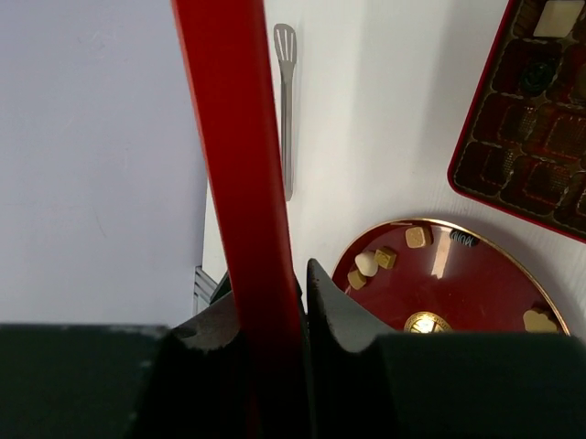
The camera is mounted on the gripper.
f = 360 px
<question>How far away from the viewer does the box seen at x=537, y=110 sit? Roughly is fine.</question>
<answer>29 centimetres</answer>
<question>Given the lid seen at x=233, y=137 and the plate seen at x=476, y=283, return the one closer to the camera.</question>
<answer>The lid</answer>
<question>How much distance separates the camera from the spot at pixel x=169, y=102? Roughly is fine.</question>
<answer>74 centimetres</answer>
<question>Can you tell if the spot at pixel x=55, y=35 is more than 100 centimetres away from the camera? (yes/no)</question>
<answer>No</answer>
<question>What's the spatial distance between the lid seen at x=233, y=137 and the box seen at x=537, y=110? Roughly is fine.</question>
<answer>32 centimetres</answer>
